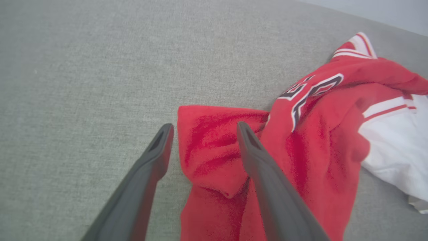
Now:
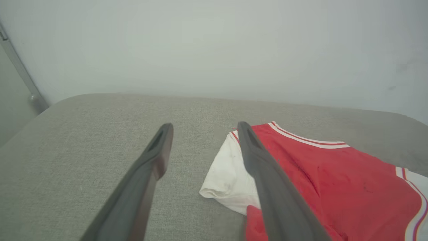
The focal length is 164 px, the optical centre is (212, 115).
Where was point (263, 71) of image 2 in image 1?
out of view
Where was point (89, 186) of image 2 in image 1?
[47, 70]
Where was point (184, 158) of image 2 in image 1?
[175, 45]
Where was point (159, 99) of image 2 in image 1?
out of view
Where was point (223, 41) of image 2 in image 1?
out of view
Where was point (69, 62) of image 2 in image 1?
out of view
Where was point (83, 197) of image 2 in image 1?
[39, 82]
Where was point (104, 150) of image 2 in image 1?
[67, 29]
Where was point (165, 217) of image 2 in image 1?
[148, 109]
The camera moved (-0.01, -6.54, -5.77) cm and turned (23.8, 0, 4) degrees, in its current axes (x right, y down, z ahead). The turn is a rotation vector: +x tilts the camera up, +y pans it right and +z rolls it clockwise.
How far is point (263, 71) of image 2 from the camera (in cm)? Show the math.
In image 1: out of view, so can't triangulate
Estimated depth ≈ 57.4 cm
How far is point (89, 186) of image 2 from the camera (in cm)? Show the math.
In image 1: (47, 70)
Lens distortion: too large to triangulate
Estimated depth ≈ 22.2 cm
